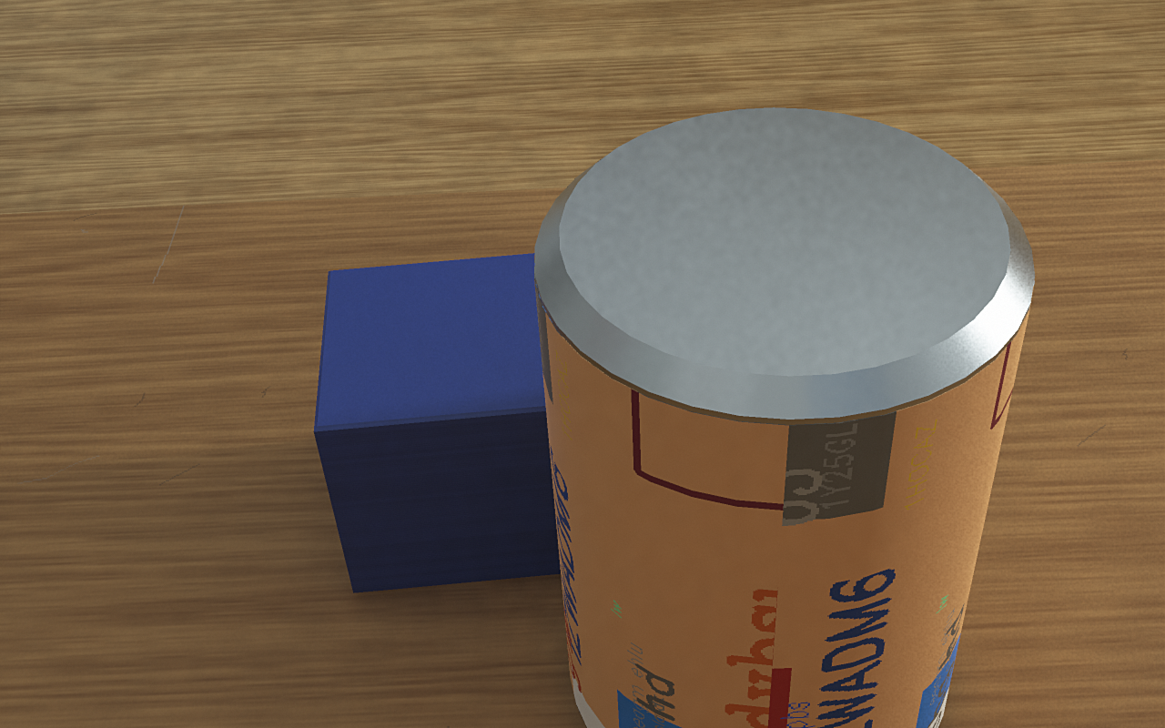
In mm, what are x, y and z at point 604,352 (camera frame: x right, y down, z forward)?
(3, -2, 193)

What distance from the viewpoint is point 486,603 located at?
298 millimetres

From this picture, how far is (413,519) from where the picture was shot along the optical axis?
11.29 inches

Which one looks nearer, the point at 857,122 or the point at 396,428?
the point at 857,122

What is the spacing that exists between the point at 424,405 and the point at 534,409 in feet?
0.070

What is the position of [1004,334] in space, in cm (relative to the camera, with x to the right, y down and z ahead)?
(5.8, -0.4, 19.3)

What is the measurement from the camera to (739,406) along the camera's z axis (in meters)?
0.185

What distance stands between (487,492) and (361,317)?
0.045m

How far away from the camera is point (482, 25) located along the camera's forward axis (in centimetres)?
189.3

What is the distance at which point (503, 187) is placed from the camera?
1606 millimetres

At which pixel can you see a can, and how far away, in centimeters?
(774, 418), 18.4 centimeters

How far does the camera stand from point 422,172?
64.42 inches

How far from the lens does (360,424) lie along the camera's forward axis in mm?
269

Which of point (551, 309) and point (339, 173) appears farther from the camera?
point (339, 173)

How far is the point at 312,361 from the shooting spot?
14.11 inches

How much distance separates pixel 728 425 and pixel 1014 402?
0.560ft

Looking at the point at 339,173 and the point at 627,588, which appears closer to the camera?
the point at 627,588

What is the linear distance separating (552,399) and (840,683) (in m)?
0.065
